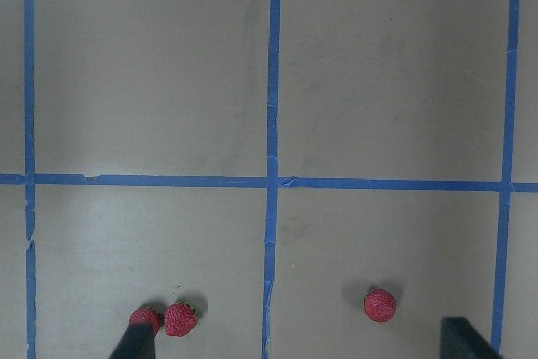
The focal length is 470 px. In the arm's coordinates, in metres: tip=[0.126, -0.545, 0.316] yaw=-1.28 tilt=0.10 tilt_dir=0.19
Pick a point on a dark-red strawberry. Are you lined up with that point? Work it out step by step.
Dark-red strawberry: pixel (179, 315)
Going straight down, the gripper lands at: (271, 218)
Error right in the picture ~ -0.092 m
Error up in the picture ~ -0.090 m
Picture right, in the arm's axes = (cos(yaw), sin(yaw)) = (cos(-1.28), sin(-1.28)) = (0.287, -0.958)
Picture up, in the arm's axes = (-sin(yaw), cos(yaw)) = (0.958, 0.287)
Move = error right * picture right + error up * picture up = -0.092 * (0.287, -0.958) + (-0.090) * (0.958, 0.287) = (-0.113, 0.062) m
Goal = tip + move = (0.126, -0.545) + (-0.113, 0.062) = (0.013, -0.483) m
Length of the move = sqrt((-0.113)**2 + 0.062**2) = 0.129 m
Lined up (within 0.02 m)? 0.129 >= 0.02, so no
